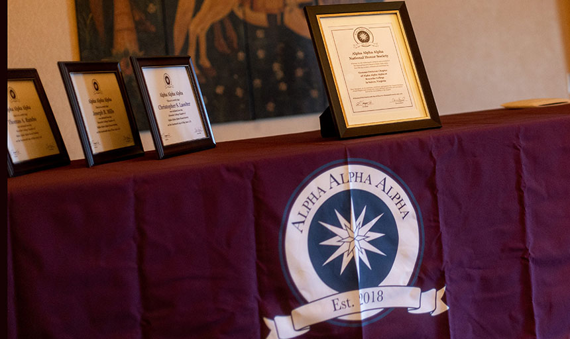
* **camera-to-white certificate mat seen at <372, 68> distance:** 9 feet
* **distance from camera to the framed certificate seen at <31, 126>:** 7 feet
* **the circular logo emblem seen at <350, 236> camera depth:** 8 feet
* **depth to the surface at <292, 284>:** 7 feet
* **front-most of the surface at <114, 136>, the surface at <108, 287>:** The surface at <108, 287>
